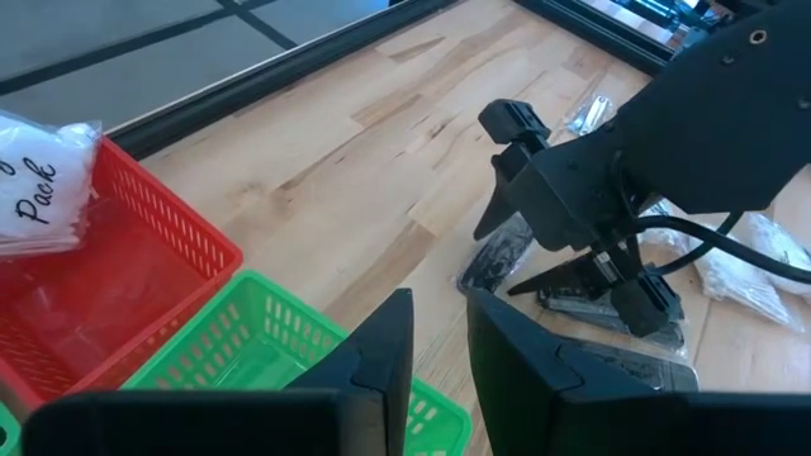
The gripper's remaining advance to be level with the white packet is 124 millimetres.
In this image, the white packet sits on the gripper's left.
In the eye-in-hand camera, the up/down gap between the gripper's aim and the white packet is 3 millimetres up.
